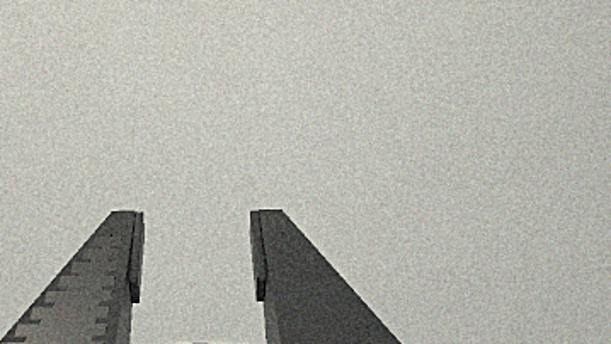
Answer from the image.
Input: From this vantage point, how far off is point <394, 227>?
A) 150 mm
B) 321 mm
Output: B) 321 mm
Input: Tell me the distance from the camera to point <434, 174>.
A) 206 mm
B) 327 mm
Output: B) 327 mm
Input: Estimate depth: point <201, 48>.
A) 222 mm
B) 320 mm
C) 662 mm
D) 460 mm
Output: B) 320 mm
Input: What is the depth value of point <218, 230>?
A) 151 mm
B) 310 mm
Output: B) 310 mm
Input: Distance of point <434, 174> relative to point <201, 48>?
A) 211 mm
B) 120 mm
Output: B) 120 mm
